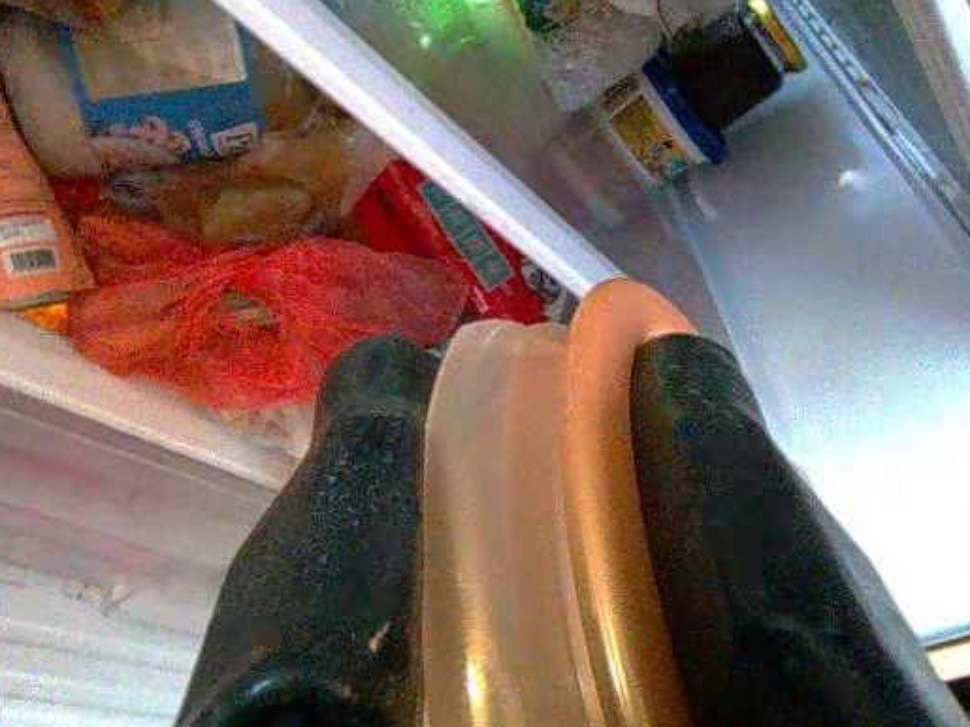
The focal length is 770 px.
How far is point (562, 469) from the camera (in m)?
0.07
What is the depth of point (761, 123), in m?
0.56
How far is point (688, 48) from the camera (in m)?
0.54
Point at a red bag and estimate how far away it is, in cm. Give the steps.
Pixel: (242, 326)
Edge pixels: (257, 408), (273, 249)
Apparent size = √((273 − 257)² + (408 − 249)²) = 160 px
True size ≈ 7.8 cm
Distance = focal length × true size ÷ apparent size = 770 × 7.8 ÷ 160 = 37.5 cm
